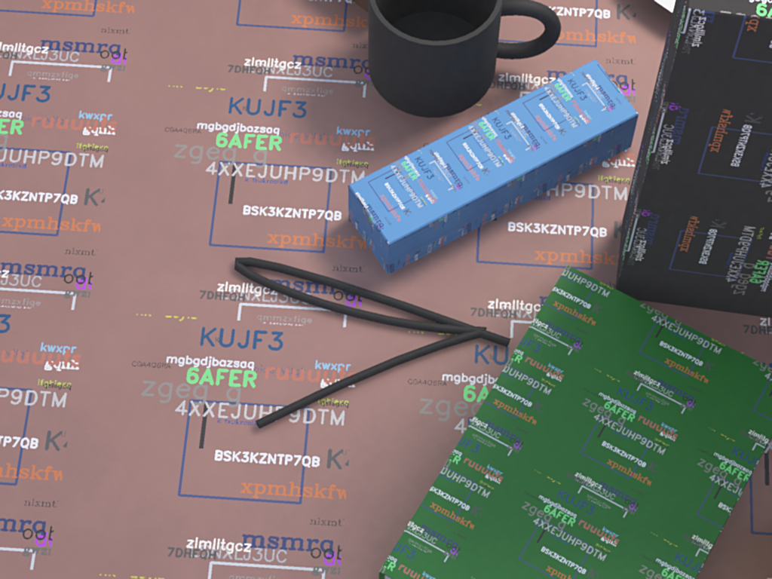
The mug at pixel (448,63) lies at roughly forty-four inches from the camera.
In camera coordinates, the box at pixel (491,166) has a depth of forty-four inches.
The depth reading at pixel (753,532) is forty-two inches.
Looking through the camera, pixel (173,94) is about forty-seven inches away.
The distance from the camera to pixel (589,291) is forty-three inches.
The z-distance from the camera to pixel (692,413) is forty-one inches.
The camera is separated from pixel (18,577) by forty-one inches.
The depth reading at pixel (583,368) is forty-two inches.
